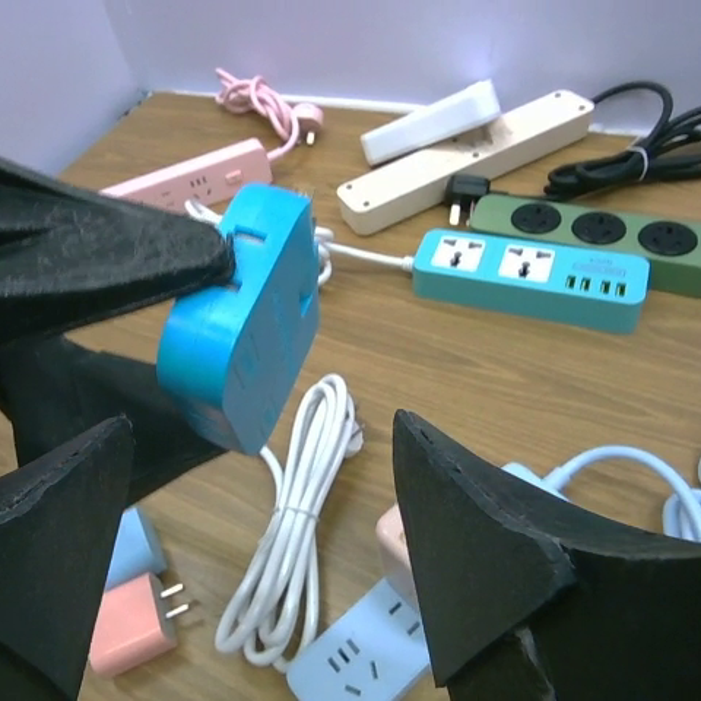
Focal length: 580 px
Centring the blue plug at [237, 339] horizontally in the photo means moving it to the right.
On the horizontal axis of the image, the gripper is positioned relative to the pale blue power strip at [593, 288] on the left.
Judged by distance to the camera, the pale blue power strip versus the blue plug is farther.
